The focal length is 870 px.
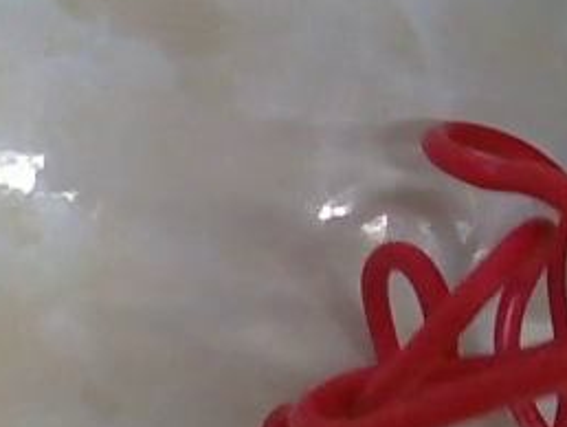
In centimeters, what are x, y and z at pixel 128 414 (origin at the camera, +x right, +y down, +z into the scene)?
(-1.8, 2.3, 9.8)

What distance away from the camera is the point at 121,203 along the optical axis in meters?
0.096

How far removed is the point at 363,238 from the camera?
0.100 meters

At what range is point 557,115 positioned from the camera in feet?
0.334

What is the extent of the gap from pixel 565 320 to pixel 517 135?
0.022 metres

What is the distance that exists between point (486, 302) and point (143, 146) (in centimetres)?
4.2

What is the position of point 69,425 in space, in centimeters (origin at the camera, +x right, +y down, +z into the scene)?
(-2.5, 2.4, 9.7)

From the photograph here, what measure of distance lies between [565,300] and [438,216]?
0.018 metres

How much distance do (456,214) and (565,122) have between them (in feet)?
0.055

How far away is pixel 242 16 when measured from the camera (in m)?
0.096

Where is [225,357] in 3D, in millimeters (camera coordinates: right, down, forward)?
(-7, 17, 99)

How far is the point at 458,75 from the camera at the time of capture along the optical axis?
10.0 cm

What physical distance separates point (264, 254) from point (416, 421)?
0.088 feet

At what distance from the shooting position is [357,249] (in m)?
0.100

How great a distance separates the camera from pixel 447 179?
0.101 metres

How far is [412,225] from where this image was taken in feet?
0.330

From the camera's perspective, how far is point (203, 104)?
0.097 meters
